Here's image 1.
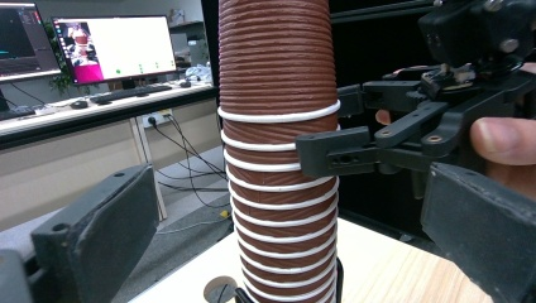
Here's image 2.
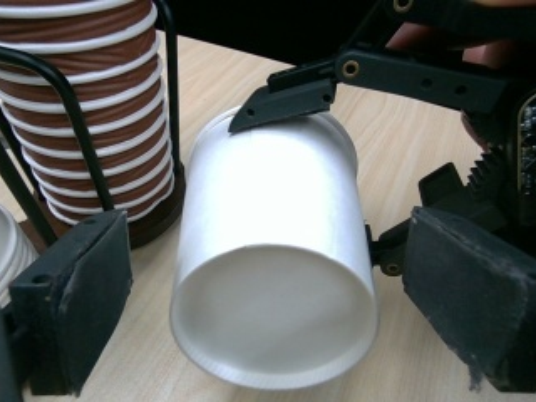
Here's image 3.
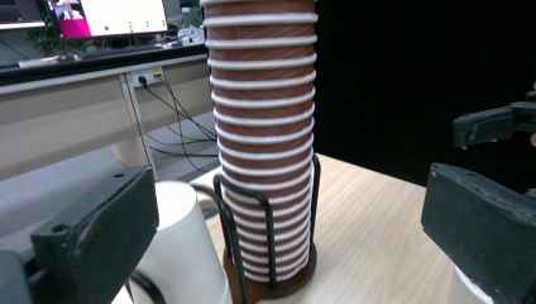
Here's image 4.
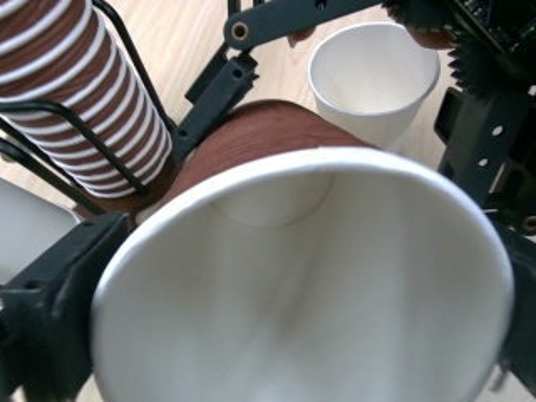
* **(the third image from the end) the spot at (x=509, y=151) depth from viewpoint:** 101 mm
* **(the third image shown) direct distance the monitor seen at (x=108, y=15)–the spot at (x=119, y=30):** 90 mm
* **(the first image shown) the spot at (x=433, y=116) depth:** 141 mm
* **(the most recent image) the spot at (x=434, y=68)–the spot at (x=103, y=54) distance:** 192 mm
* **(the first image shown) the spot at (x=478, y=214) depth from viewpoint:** 67 mm
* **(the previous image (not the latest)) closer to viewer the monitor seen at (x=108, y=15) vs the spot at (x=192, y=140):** the monitor seen at (x=108, y=15)
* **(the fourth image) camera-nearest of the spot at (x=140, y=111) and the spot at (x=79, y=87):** the spot at (x=79, y=87)
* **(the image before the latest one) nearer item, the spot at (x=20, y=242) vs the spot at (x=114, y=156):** the spot at (x=20, y=242)
